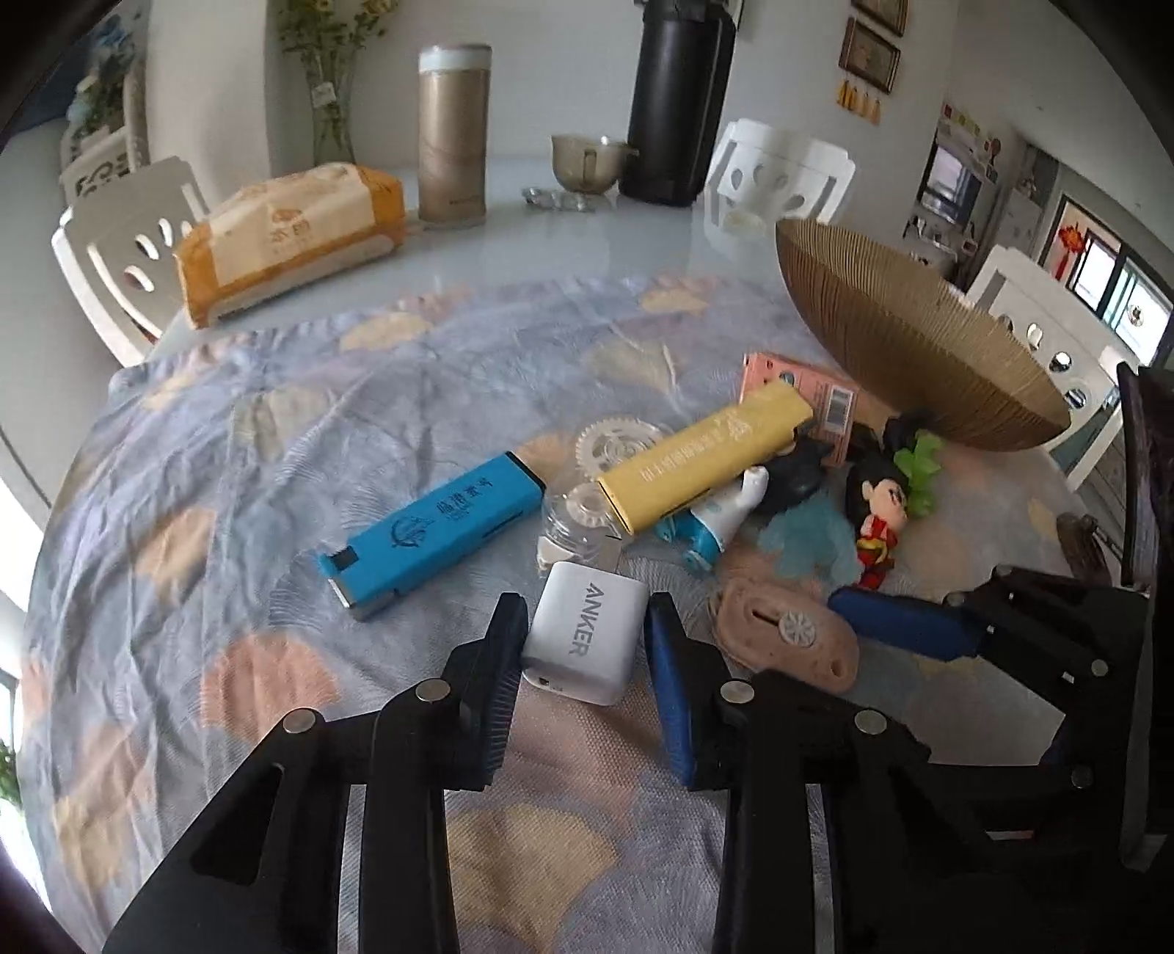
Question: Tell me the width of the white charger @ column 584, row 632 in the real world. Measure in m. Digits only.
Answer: 0.027

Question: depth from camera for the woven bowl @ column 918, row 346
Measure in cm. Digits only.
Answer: 16.4

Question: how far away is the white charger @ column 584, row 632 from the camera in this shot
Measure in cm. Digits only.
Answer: 10.6

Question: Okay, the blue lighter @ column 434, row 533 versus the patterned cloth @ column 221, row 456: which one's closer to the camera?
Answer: blue lighter

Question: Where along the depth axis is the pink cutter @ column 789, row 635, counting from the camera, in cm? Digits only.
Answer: 12.9

